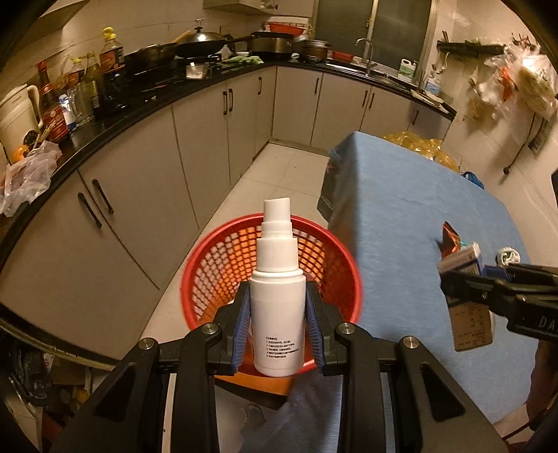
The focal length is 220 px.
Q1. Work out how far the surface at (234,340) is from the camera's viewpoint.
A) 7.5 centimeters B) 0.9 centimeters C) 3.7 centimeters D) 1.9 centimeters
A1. A)

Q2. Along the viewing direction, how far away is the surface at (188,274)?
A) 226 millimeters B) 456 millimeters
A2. A)

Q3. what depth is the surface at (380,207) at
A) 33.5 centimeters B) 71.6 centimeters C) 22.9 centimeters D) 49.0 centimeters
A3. A)

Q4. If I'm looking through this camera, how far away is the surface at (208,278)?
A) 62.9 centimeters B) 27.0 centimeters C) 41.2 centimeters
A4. B)

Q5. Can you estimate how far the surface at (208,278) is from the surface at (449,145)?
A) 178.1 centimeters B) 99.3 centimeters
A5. A)

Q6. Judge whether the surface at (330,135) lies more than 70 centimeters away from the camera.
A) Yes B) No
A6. A)

